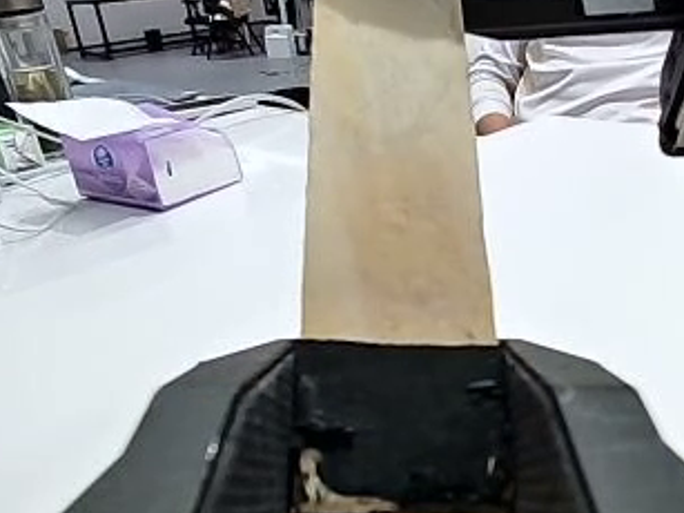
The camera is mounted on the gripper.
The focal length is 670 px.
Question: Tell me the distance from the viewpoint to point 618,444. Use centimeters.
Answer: roughly 6.4 centimeters

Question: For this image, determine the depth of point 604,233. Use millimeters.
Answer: roughly 425 millimeters

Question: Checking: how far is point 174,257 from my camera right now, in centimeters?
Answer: roughly 48.4 centimeters

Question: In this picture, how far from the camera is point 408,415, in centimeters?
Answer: roughly 8.9 centimeters

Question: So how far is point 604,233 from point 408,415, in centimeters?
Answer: roughly 37.4 centimeters

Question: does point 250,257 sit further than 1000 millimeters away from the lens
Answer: nope

